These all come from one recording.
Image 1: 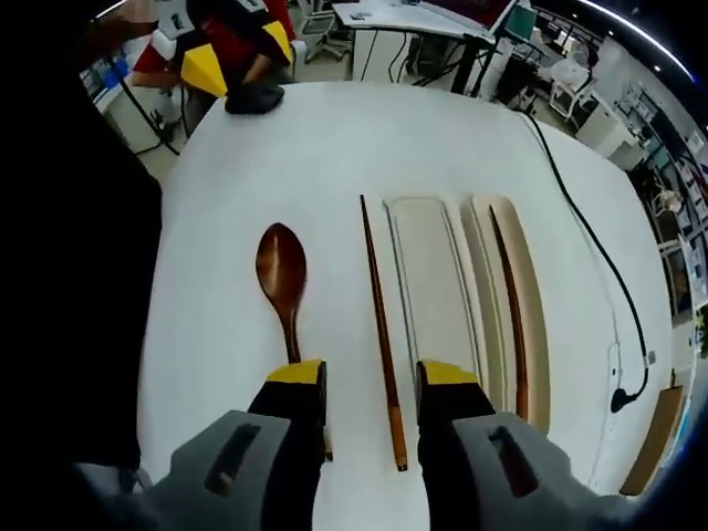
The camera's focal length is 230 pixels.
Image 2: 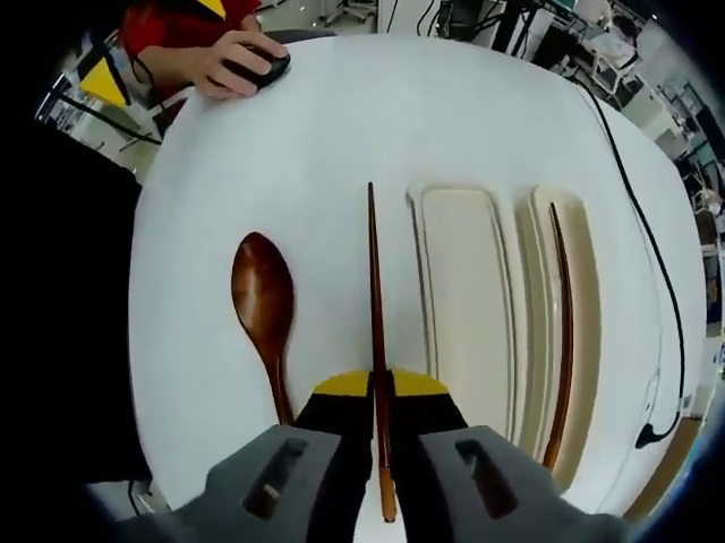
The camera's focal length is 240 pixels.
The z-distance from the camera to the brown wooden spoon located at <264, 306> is 11.7cm.
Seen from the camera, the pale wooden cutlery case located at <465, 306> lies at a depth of 12.7cm.
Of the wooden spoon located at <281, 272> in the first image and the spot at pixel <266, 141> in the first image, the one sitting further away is the spot at pixel <266, 141> in the first image.
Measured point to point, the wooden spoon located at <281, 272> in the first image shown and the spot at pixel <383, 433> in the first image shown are 14.0cm apart.
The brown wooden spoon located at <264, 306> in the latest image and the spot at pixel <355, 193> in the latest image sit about 8.6cm from each other.
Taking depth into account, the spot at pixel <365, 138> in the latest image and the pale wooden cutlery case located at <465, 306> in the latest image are 13.1cm apart.
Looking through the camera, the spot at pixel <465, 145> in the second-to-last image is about 25.4cm away.
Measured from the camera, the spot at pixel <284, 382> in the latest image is 11.8cm away.
